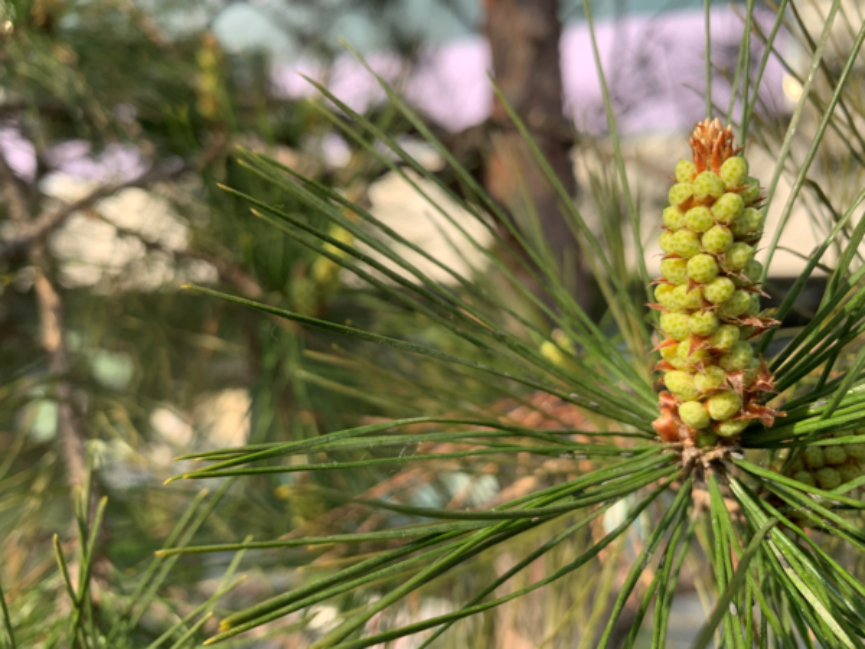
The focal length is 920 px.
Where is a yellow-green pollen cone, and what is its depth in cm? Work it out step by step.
Location: (712, 296)
Edge pixels: (710, 437), (715, 120)
Size in the image = sqrt((715 - 710)^2 + (437 - 120)^2) = 317 px
Actual size ≈ 5.4 cm
Distance = focal length * actual size / size in the image = 920 * 5.4 / 317 = 15.7 cm
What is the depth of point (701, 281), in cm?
15.4
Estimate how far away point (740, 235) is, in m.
0.153
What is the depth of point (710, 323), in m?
0.155
